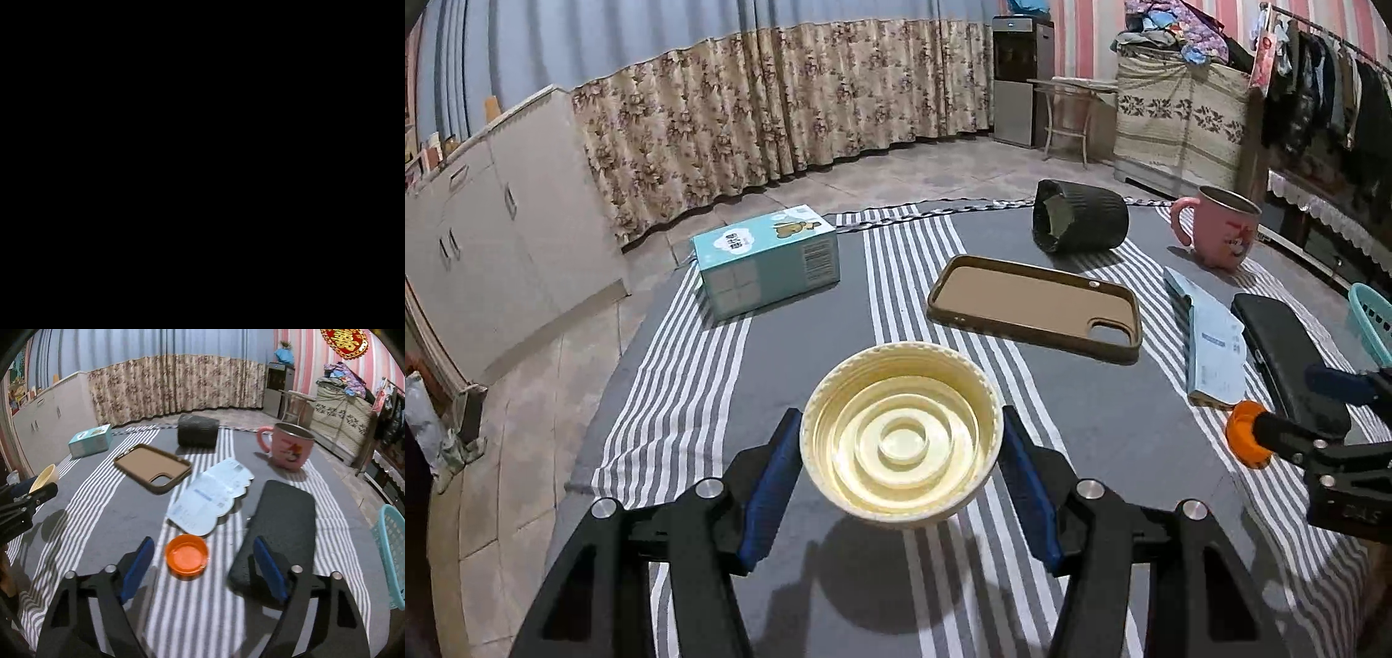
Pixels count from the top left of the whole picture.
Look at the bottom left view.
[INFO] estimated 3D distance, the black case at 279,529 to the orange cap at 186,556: 3.8 inches
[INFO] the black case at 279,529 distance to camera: 5.6 inches
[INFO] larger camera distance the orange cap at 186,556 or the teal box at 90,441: The teal box
